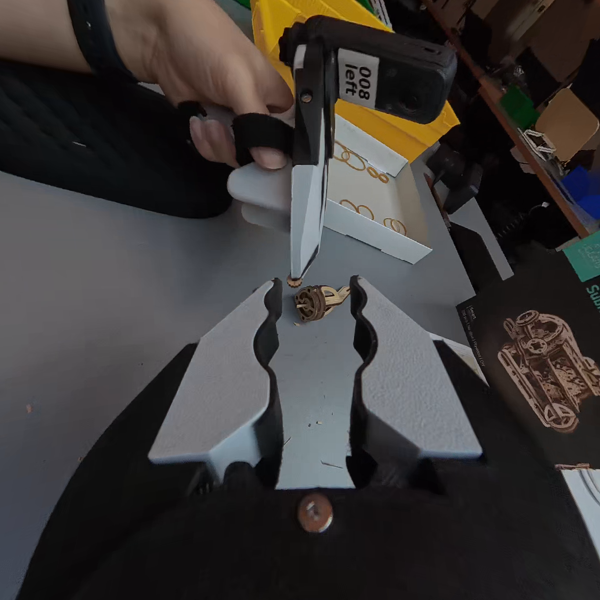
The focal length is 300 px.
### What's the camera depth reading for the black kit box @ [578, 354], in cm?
26

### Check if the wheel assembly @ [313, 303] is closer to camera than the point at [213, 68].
no

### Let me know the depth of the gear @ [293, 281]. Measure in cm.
18

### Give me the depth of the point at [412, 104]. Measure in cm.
21

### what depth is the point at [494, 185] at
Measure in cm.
205

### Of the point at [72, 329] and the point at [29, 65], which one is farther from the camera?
point at [29, 65]

